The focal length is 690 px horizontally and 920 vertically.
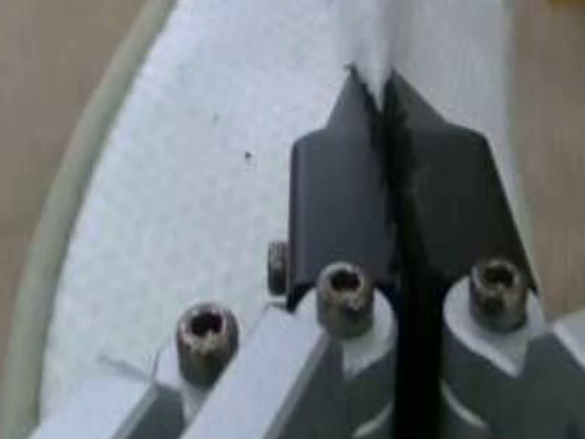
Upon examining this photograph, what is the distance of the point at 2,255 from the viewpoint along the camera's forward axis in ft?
1.56

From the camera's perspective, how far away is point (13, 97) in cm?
58.8

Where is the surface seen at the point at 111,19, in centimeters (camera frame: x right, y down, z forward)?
(-17.8, -15.0, 67.8)

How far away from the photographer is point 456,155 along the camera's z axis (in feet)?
0.37

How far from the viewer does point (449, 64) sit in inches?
6.53

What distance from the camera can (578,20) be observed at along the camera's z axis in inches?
28.16

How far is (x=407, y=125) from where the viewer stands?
118mm

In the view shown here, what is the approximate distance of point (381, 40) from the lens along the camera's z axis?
13.9cm

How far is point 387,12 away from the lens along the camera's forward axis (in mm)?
144

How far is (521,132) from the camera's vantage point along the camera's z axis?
58.6 cm
